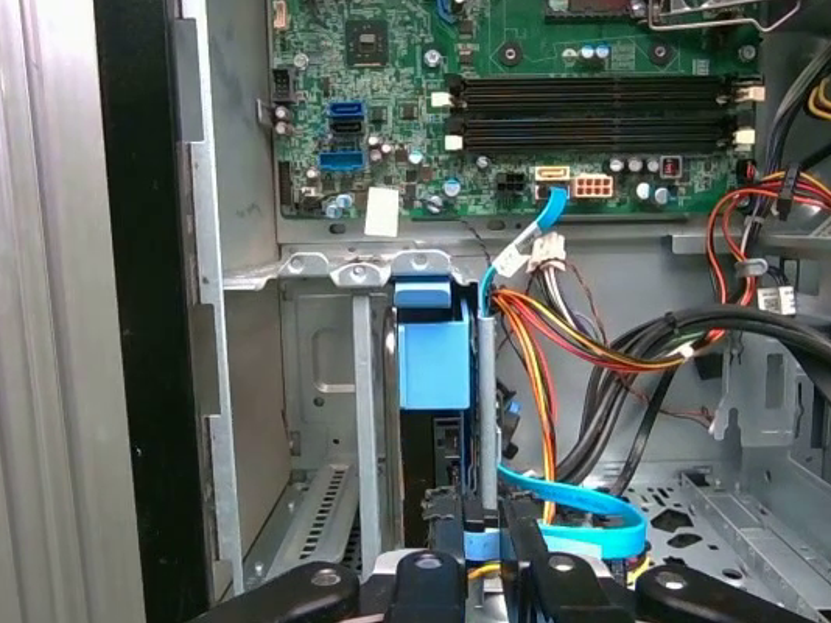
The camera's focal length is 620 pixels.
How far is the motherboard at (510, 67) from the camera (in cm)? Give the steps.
Physical size ~ 24.3 cm
Edge pixels: (274, 67), (757, 67)
Size in pixels = 757 - 274 = 483 px
Distance = focal length * physical size / size in pixels = 620 * 24.3 / 483 = 31.2 cm
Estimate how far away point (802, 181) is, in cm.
28.2
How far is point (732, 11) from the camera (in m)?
0.295
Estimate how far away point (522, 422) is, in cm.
34.3
